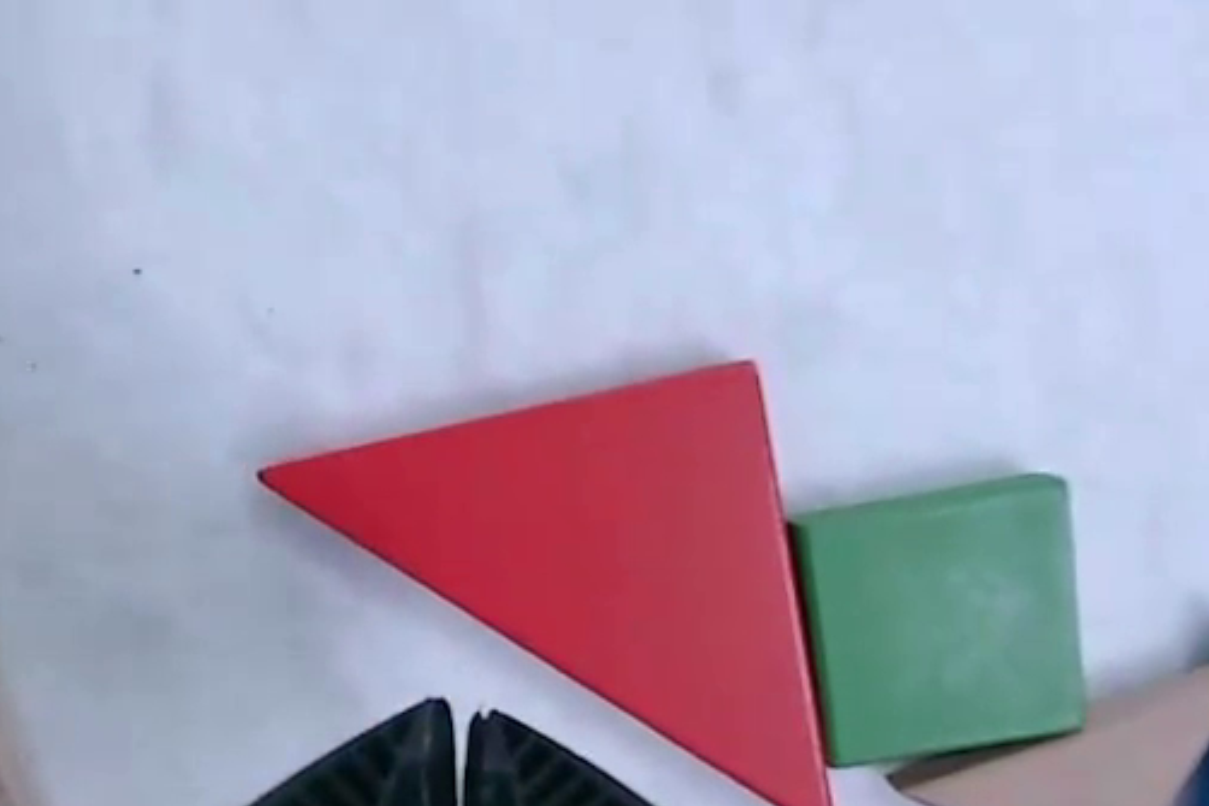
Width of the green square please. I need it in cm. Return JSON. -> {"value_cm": 3.7}
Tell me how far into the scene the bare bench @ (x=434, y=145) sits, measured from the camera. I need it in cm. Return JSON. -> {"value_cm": 15.5}
